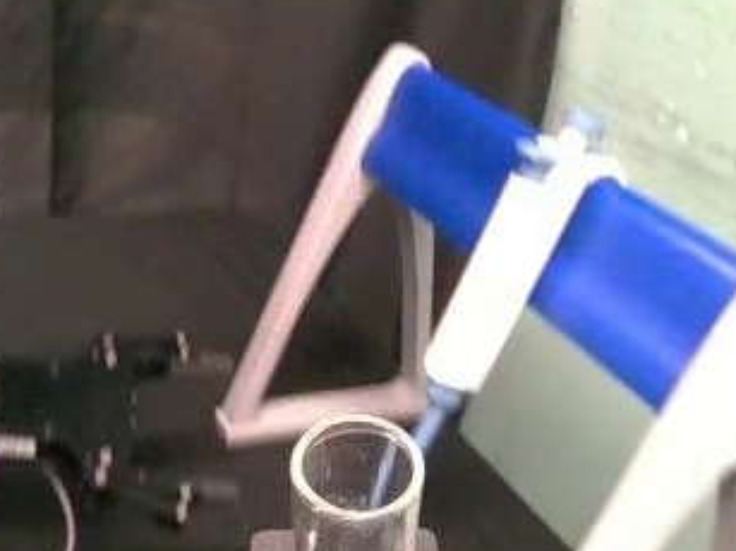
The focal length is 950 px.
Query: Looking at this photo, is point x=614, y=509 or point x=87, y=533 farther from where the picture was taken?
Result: point x=87, y=533
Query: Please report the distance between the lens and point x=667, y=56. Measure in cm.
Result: 87.8 centimeters
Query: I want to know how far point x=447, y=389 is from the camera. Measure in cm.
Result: 45.6 centimeters
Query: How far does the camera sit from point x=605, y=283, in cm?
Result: 42.3 centimeters
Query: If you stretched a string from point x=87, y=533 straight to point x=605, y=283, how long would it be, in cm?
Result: 32.2 centimeters
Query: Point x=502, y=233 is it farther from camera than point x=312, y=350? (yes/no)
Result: no
